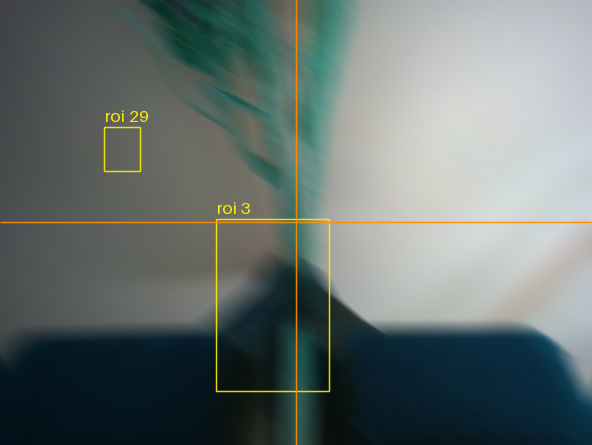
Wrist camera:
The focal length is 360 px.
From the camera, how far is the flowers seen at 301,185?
13.4 centimetres.
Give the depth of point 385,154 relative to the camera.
14.6 centimetres.
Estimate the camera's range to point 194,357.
3.3 centimetres.
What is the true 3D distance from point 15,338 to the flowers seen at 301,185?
11.9 centimetres.
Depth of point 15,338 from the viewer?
13.2 centimetres.
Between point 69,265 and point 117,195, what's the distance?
3.1 centimetres.
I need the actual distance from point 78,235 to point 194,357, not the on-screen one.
11.7 centimetres.
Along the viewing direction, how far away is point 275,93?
11.5 centimetres.
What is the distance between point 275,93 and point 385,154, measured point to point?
5.5 centimetres.
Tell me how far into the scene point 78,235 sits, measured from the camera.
12.8 centimetres.
